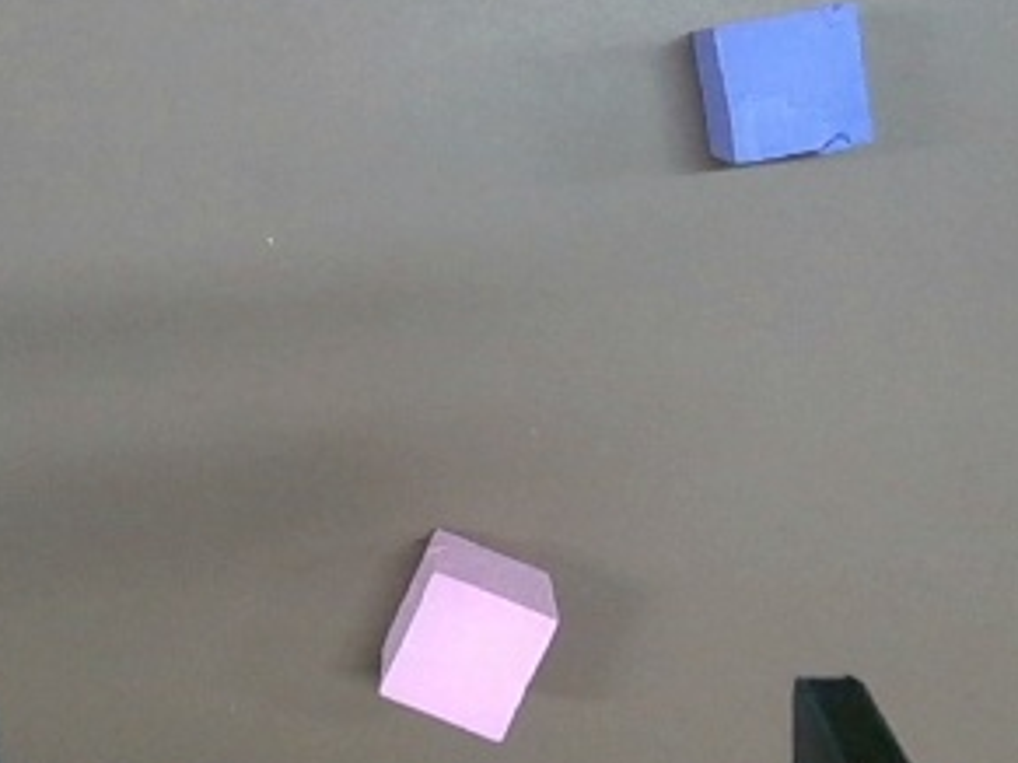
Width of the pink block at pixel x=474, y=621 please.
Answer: 6.2cm
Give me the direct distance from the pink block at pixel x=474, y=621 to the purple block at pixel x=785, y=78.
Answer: 26.8cm
